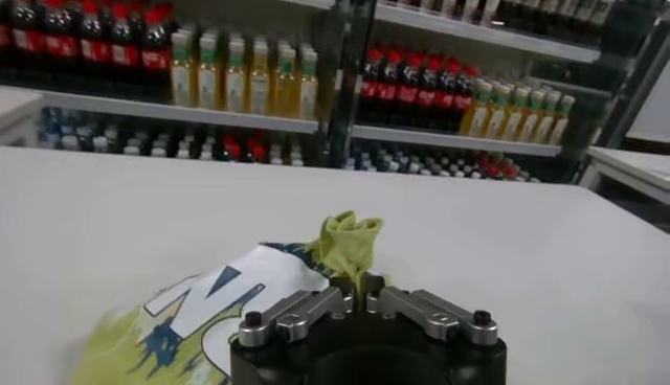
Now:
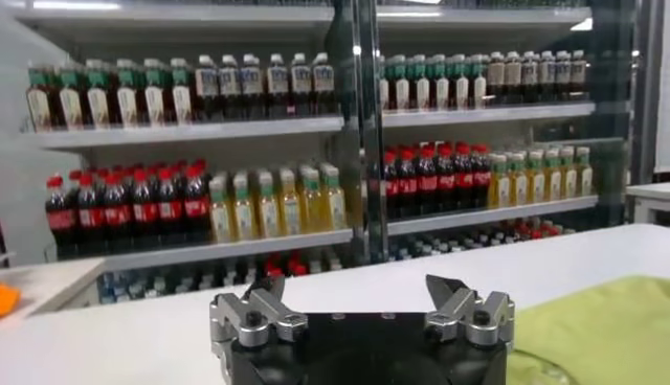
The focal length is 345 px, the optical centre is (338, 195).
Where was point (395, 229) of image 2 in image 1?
[361, 132]
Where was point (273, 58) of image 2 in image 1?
out of view
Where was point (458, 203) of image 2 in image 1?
[430, 121]
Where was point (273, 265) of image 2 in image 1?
[233, 139]
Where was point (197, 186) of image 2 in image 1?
[157, 35]
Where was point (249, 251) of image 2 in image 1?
[208, 121]
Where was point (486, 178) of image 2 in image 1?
[465, 103]
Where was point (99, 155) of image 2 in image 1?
out of view
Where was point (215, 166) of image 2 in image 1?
[185, 15]
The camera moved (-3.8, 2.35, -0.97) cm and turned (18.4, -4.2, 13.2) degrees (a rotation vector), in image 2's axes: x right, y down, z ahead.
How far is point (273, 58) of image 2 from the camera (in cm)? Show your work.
Same point in image 1: out of view, so can't triangulate
Depth by eye ≈ 103.5 cm
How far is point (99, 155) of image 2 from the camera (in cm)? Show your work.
Same point in image 1: out of view, so can't triangulate
Depth by eye ≈ 120.5 cm
